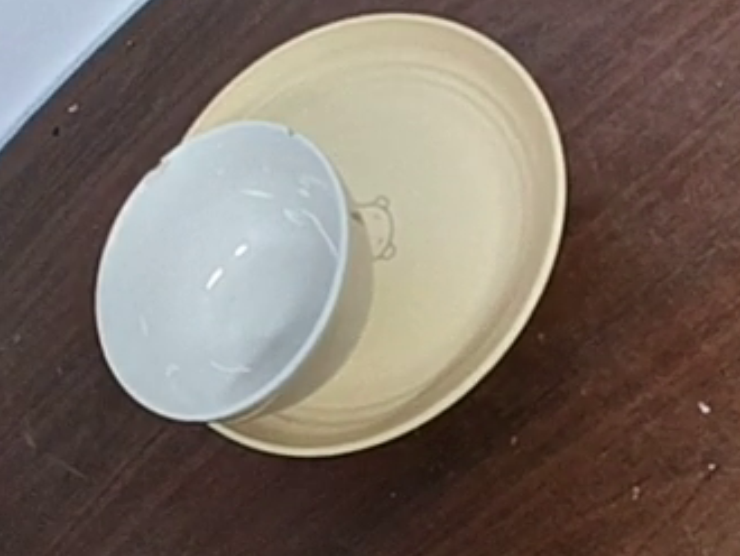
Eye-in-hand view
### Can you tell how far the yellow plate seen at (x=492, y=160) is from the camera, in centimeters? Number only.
30.7

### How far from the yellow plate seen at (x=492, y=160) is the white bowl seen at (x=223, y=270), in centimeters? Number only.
12.3

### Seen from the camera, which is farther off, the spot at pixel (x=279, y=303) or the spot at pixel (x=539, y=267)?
spot at pixel (x=279, y=303)

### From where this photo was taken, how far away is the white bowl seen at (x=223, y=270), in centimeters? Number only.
32.2

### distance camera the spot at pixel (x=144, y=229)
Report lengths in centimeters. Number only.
30.4

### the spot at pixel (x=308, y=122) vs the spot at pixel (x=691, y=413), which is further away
spot at pixel (x=308, y=122)

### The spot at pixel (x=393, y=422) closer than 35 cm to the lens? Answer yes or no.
Yes

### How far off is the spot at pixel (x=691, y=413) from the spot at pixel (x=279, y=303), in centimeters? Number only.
16.9

